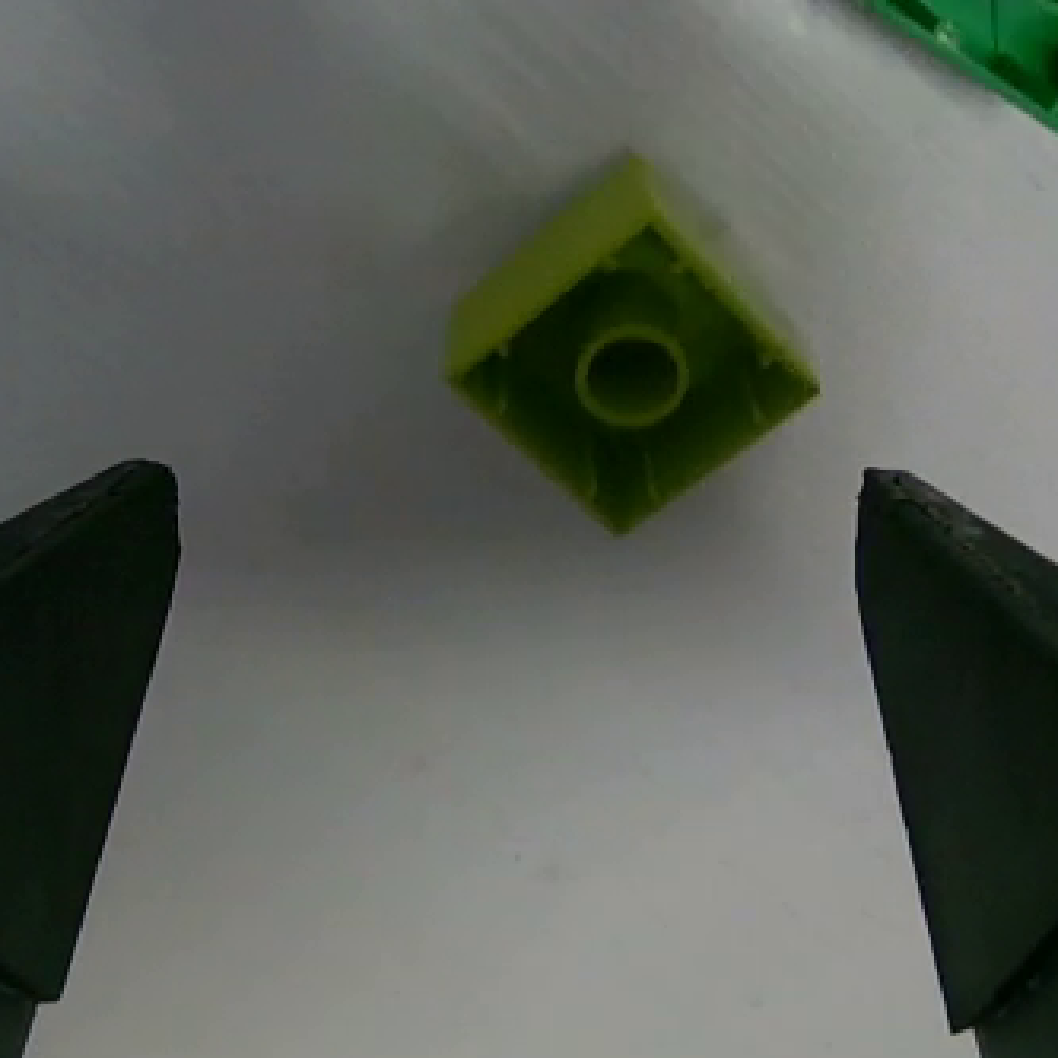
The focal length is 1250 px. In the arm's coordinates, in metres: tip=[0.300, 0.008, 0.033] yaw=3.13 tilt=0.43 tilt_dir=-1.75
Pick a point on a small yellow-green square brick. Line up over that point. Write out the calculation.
Small yellow-green square brick: pixel (633, 382)
Spot straight below the gripper: (502, 397)
Gap right in the picture ~ 0.016 m
Gap up in the picture ~ 0.011 m
Picture right, in the arm's axes = (cos(yaw), sin(yaw)) = (cos(3.13), sin(3.13)) = (-1.000, 0.012)
Picture up, in the arm's axes = (-sin(yaw), cos(yaw)) = (-0.012, -1.000)
Move = gap right * picture right + gap up * picture up = 0.016 * (-1.000, 0.012) + 0.011 * (-0.012, -1.000) = (-0.016, -0.011) m
Goal = tip + move = (0.300, 0.008) + (-0.016, -0.011) = (0.284, -0.003) m
Distance to move = sqrt((-0.016)**2 + (-0.011)**2) = 0.019 m
Lined up before the move (within 0.02 m)? 0.019 < 0.02, so yes
